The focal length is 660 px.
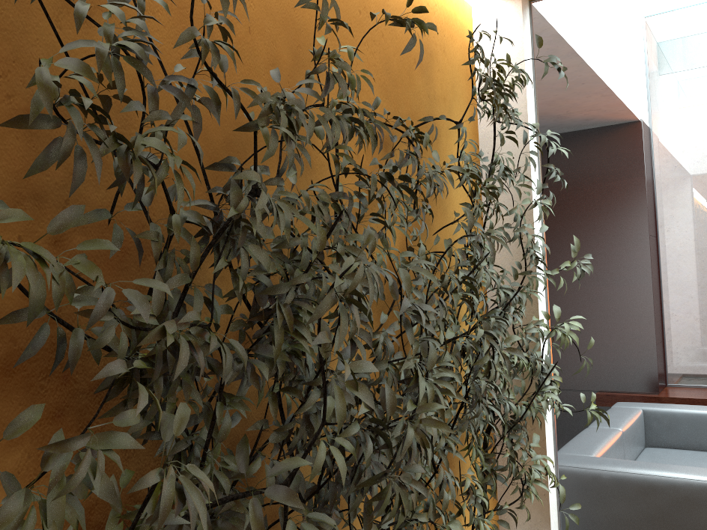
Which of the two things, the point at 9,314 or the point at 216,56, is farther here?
the point at 216,56

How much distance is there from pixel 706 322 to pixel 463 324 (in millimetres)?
4023

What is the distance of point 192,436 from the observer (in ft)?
4.46

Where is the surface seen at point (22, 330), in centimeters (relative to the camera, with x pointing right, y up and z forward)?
(-62, -12, 125)

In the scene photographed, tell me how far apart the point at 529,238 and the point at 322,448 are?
5.70 ft

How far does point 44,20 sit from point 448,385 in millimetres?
1165

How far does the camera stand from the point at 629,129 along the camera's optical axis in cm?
587

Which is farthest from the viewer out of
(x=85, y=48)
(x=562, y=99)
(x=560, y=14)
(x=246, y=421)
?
(x=562, y=99)

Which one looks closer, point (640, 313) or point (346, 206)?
point (346, 206)

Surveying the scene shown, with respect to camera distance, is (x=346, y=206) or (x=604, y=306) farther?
(x=604, y=306)

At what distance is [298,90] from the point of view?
143 centimetres

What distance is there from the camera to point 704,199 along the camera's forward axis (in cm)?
597

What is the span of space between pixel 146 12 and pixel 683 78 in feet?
19.2

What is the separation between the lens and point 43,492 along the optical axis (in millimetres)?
1268

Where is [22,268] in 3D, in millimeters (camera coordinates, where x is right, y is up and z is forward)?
(-447, -5, 902)

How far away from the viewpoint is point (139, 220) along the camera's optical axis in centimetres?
149

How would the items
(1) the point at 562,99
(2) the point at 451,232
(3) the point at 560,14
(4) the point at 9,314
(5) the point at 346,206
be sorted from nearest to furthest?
(4) the point at 9,314
(5) the point at 346,206
(2) the point at 451,232
(3) the point at 560,14
(1) the point at 562,99

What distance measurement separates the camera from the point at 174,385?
1.27m

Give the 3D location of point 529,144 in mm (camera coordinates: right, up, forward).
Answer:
(826, 565, 3113)

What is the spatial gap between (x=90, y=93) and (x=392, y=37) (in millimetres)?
1440

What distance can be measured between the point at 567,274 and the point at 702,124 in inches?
71.0

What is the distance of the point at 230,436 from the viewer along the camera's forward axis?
66.8 inches

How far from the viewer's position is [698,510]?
3.12 meters
